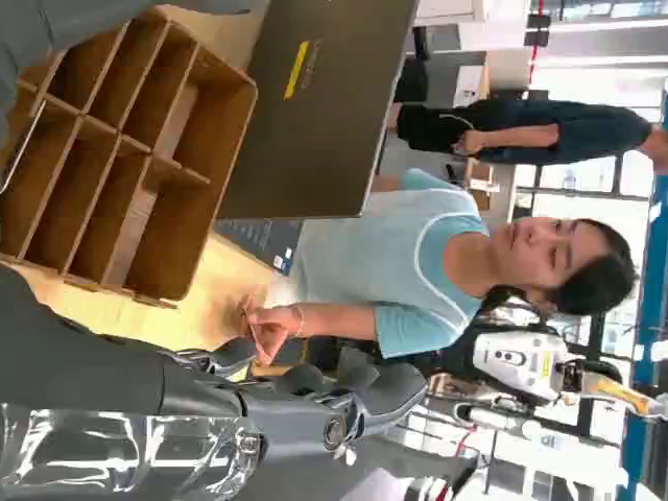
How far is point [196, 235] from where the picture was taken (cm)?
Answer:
33.8 centimeters
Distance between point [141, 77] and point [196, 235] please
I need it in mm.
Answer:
118 millimeters
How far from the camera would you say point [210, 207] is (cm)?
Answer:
34.3 centimeters
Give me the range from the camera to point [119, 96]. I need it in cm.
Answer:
30.7 centimeters
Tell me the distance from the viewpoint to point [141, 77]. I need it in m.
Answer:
0.309 meters
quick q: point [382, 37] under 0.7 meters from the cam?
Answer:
yep
